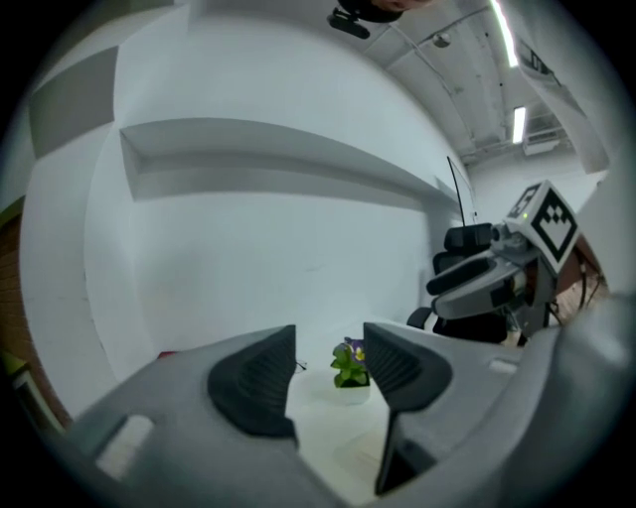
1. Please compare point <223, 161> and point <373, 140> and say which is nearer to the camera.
point <223, 161>
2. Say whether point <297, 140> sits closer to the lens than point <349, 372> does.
no
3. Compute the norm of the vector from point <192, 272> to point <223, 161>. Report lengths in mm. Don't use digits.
three hundred fifty-five millimetres
